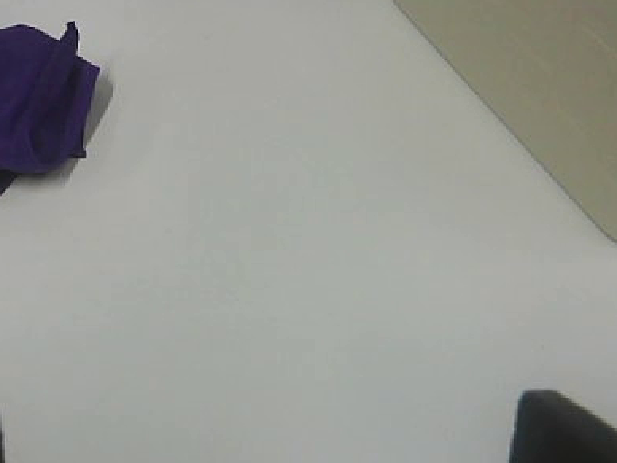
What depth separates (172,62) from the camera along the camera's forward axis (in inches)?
22.41

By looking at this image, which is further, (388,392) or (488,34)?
(488,34)

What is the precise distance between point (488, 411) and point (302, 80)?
26.7cm

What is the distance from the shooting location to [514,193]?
0.478 m

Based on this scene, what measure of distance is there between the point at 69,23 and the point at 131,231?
174mm

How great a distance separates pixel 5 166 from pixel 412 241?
0.255 meters

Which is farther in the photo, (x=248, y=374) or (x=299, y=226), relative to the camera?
(x=299, y=226)

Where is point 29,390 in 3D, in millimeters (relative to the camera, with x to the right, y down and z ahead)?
(-143, 82, 399)

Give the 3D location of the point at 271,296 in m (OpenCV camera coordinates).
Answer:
(-0.020, 0.036, 0.433)

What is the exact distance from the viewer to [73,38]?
54.1 centimetres

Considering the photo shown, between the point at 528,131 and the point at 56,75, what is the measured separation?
1.010ft

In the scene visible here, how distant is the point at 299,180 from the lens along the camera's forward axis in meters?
0.490

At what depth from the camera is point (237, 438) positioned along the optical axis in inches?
14.94

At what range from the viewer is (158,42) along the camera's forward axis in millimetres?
586

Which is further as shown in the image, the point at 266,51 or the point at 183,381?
the point at 266,51

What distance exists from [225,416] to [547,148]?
0.244m

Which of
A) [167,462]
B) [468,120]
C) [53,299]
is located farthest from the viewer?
[468,120]

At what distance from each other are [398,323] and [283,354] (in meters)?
0.062

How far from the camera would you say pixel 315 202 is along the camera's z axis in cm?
47.8

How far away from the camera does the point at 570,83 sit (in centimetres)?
43.0

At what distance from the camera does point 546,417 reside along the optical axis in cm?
10.9

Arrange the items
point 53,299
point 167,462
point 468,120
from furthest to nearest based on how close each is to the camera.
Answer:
point 468,120
point 53,299
point 167,462

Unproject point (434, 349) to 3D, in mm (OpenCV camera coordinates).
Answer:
(64, 60, 410)
